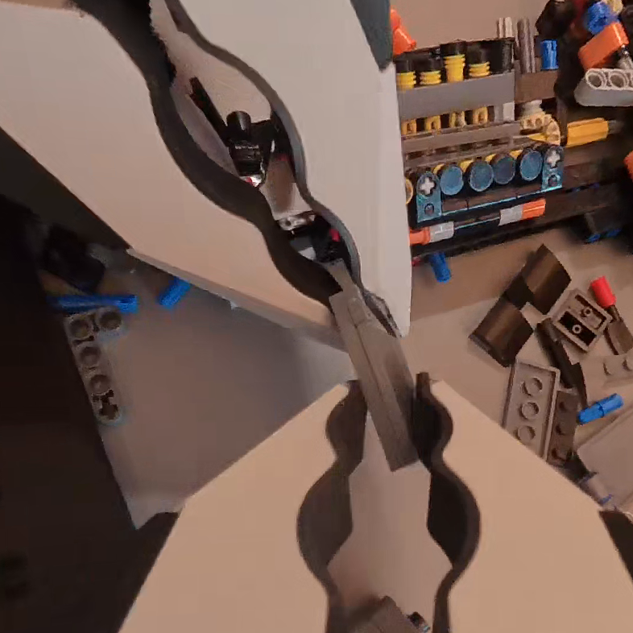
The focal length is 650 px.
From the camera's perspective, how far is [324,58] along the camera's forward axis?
12.4 cm

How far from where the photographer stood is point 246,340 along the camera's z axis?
7.78 inches

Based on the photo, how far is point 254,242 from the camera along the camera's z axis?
0.139 meters

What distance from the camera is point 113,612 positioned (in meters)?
0.075

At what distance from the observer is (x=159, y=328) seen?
0.196m

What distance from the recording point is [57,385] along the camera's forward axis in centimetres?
17.2
